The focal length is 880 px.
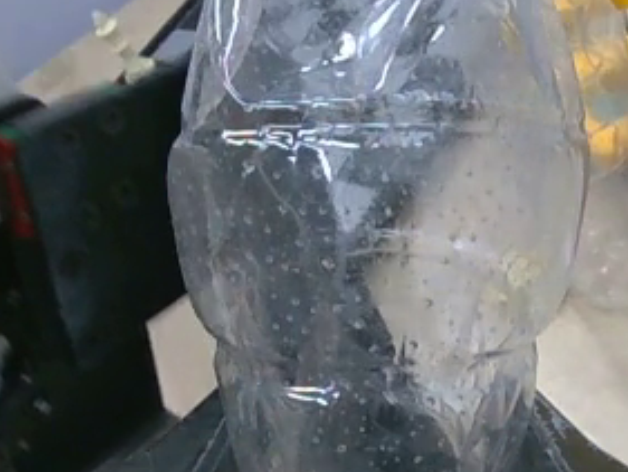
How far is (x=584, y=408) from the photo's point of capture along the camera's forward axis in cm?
39.0

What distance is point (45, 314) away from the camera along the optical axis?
0.555 feet

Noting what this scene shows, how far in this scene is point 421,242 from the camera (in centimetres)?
8.8

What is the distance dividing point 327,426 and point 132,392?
0.117m

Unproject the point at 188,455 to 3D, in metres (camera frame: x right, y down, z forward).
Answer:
(-0.015, 0.026, 0.104)

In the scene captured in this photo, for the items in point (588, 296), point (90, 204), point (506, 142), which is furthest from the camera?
point (588, 296)

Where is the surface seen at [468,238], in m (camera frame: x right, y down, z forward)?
(0.016, 0.000, 0.090)

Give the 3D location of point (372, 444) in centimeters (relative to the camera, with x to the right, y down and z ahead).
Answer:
(0.6, 2.2, 9.3)

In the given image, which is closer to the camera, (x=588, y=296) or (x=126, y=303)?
(x=126, y=303)

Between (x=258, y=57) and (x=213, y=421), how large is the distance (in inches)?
1.91

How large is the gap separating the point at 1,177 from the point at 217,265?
0.244 feet

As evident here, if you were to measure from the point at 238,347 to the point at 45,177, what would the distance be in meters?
0.074

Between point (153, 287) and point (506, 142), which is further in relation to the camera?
point (153, 287)

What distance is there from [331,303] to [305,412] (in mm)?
13

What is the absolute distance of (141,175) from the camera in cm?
17.4

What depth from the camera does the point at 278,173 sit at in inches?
3.55

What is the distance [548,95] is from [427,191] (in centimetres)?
1.9

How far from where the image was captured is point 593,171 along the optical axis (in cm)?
34.2

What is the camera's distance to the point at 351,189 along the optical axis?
0.287ft

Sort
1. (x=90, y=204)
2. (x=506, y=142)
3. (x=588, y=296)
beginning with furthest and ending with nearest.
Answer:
1. (x=588, y=296)
2. (x=90, y=204)
3. (x=506, y=142)

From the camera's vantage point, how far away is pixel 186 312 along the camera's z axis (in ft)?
1.793

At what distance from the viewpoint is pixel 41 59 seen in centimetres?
89.8
